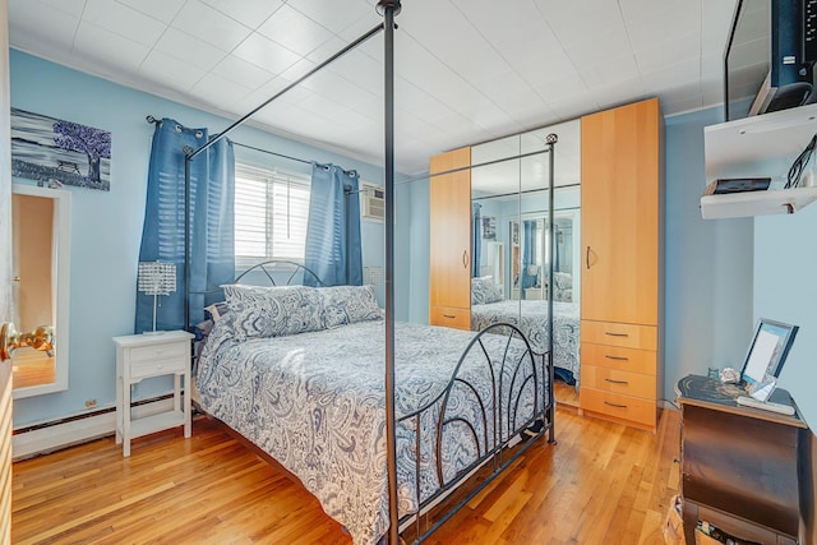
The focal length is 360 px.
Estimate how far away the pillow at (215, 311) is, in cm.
273.8
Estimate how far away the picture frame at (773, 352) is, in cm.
148.3
